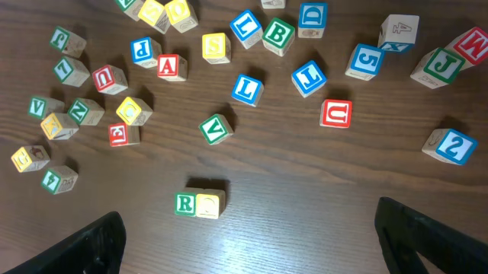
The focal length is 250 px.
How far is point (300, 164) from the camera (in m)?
0.318
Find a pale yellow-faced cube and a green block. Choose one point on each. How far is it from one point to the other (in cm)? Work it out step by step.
Pale yellow-faced cube: at (31, 158), depth ~ 37.4 cm
Green block: at (280, 30), depth ~ 29.3 cm
Gap across the image ~ 40.0 cm
Depth gap = 37.4 - 29.3 = 8.1 cm
Distance = sqrt(gap across the image**2 + depth gap**2) = sqrt(40.0**2 + 8.1**2) = 40.8 cm
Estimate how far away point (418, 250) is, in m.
0.073
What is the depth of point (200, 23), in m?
0.346
